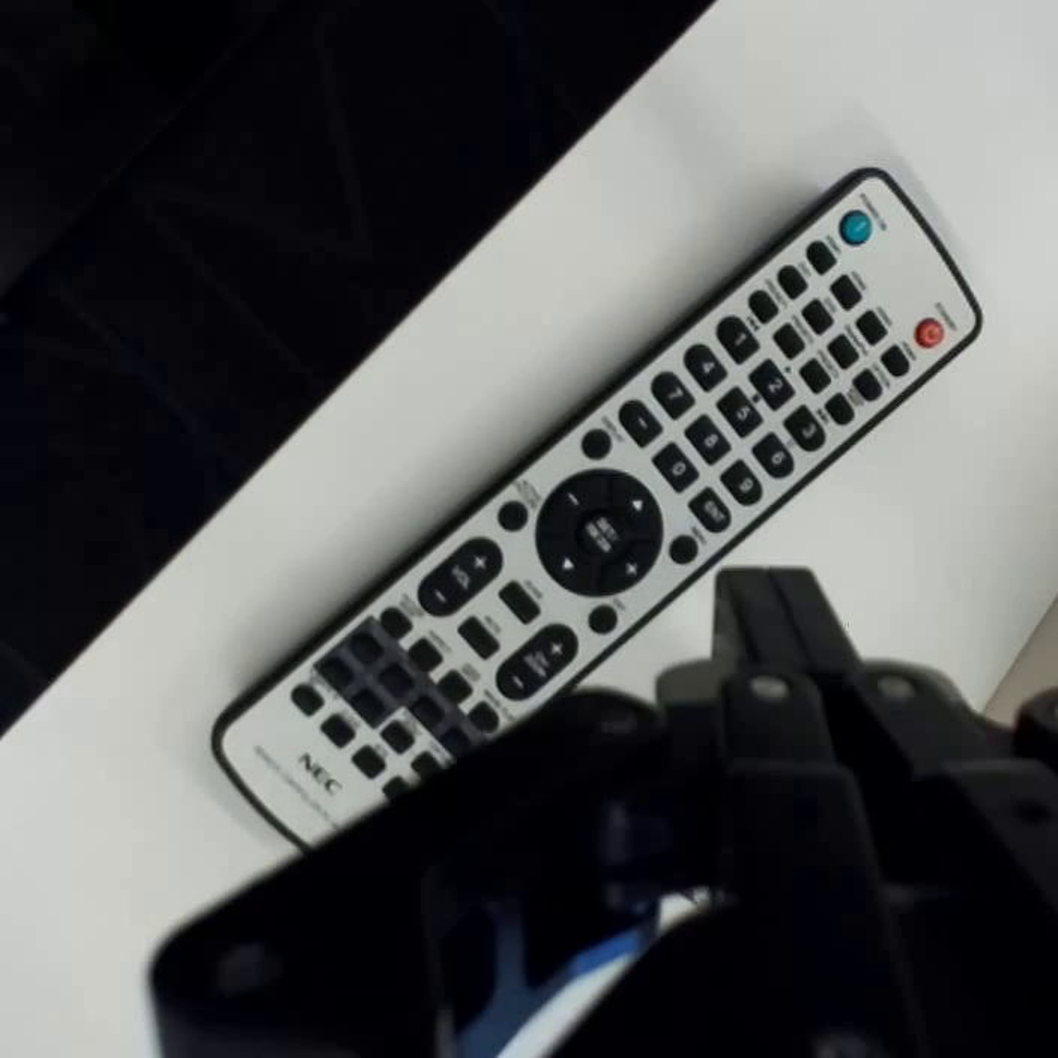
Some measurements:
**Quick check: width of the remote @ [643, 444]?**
about 4.7 centimeters

